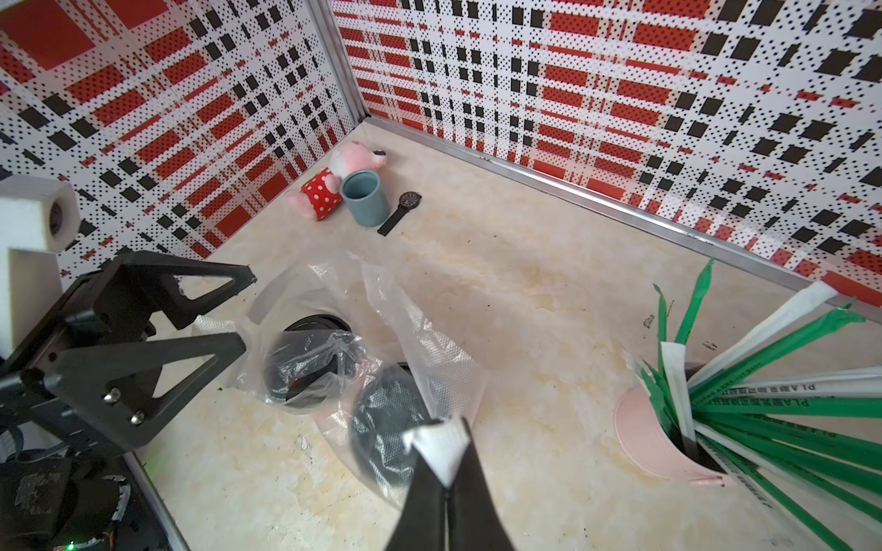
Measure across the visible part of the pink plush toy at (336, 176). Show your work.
Real span ≈ 17.6 cm
Edges: (297, 211), (368, 149)
Apparent span = √((368 − 297)² + (211 − 149)²) = 94 px
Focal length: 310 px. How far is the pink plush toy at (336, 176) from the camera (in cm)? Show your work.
Depth = focal length × real span / apparent span = 310 × 17.6 / 94 = 58.0 cm
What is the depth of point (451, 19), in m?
0.531
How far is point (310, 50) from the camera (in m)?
0.685
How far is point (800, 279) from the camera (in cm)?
45.6
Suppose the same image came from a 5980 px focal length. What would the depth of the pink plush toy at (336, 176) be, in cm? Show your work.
Depth = focal length × real span / apparent span = 5980 × 17.6 / 94 = 1119.7 cm
